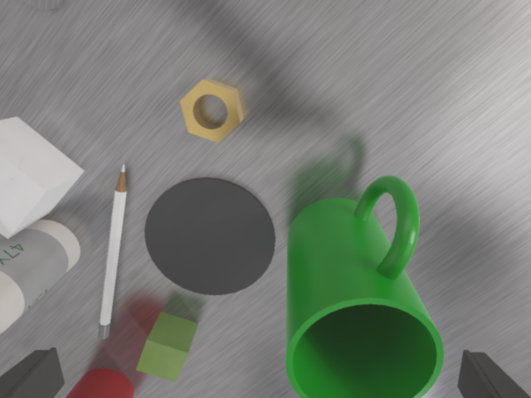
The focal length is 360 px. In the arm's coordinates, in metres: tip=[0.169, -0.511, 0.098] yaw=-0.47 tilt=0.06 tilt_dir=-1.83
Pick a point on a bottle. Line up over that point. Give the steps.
Bottle: at (0, 286)
Spot straight below the gripper: (277, 179)
Error right in the image ≈ -0.150 m
Error up in the image ≈ -0.038 m
Image right, in the arm's axes = (cos(yaw), sin(yaw)) = (cos(-0.47), sin(-0.47)) = (0.892, -0.453)
Image up, in the arm's axes = (-sin(yaw), cos(yaw)) = (0.453, 0.892)
Move = error right × image right + error up × image up = -0.150 × (0.892, -0.453) + (-0.038) × (0.453, 0.892) = (-0.151, 0.034) m
Goal = tip + move = (0.169, -0.511) + (-0.151, 0.034) = (0.018, -0.477) m
Distance to move = √((-0.151)² + 0.034²) = 0.155 m
Lined up already (within 0.02 m)? 0.155 ≥ 0.02, so no
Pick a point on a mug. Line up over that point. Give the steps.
Mug: at (352, 276)
Spot straight below the gripper: (277, 179)
Error right in the image ≈ 0.036 m
Error up in the image ≈ -0.014 m
Image right, in the arm's axes = (cos(yaw), sin(yaw)) = (cos(-0.47), sin(-0.47)) = (0.892, -0.453)
Image up, in the arm's axes = (-sin(yaw), cos(yaw)) = (0.453, 0.892)
Move = error right × image right + error up × image up = 0.036 × (0.892, -0.453) + (-0.014) × (0.453, 0.892) = (0.026, -0.029) m
Goal = tip + move = (0.169, -0.511) + (0.026, -0.029) = (0.195, -0.540) m
Distance to move = √(0.026² + (-0.029)²) = 0.039 m
Lined up already (within 0.02 m)? 0.039 ≥ 0.02, so no
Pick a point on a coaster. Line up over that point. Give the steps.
Coaster: at (210, 236)
Spot straight below the gripper: (277, 179)
Error right in the image ≈ -0.048 m
Error up in the image ≈ -0.041 m
Image right, in the arm's axes = (cos(yaw), sin(yaw)) = (cos(-0.47), sin(-0.47)) = (0.892, -0.453)
Image up, in the arm's axes = (-sin(yaw), cos(yaw)) = (0.453, 0.892)
Move = error right × image right + error up × image up = -0.048 × (0.892, -0.453) + (-0.041) × (0.453, 0.892) = (-0.061, -0.015) m
Goal = tip + move = (0.169, -0.511) + (-0.061, -0.015) = (0.108, -0.526) m
Distance to move = √((-0.061)² + (-0.015)²) = 0.063 m
Lined up already (within 0.02 m)? 0.063 ≥ 0.02, so no
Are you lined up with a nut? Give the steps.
Nut: at (197, 117)
Spot straight below the gripper: (277, 179)
Error right in the image ≈ -0.048 m
Error up in the image ≈ 0.044 m
Image right, in the arm's axes = (cos(yaw), sin(yaw)) = (cos(-0.47), sin(-0.47)) = (0.892, -0.453)
Image up, in the arm's axes = (-sin(yaw), cos(yaw)) = (0.453, 0.892)
Move = error right × image right + error up × image up = -0.048 × (0.892, -0.453) + 0.044 × (0.453, 0.892) = (-0.023, 0.061) m
Goal = tip + move = (0.169, -0.511) + (-0.023, 0.061) = (0.146, -0.450) m
Distance to move = √((-0.023)² + 0.061²) = 0.065 m
Lined up (within 0.02 m)? 0.065 ≥ 0.02, so no
